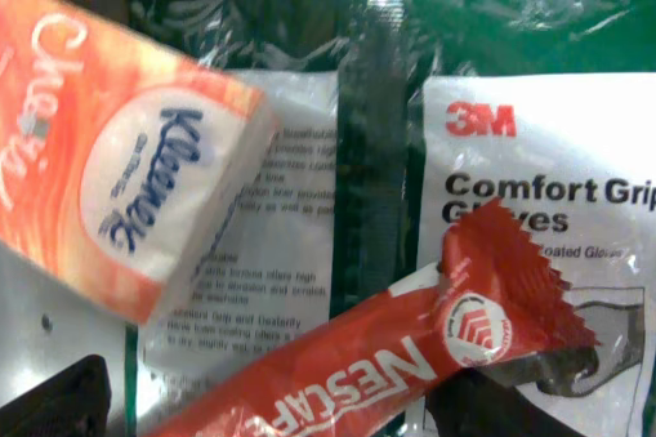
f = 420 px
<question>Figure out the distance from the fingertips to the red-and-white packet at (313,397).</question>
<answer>1.5 cm</answer>
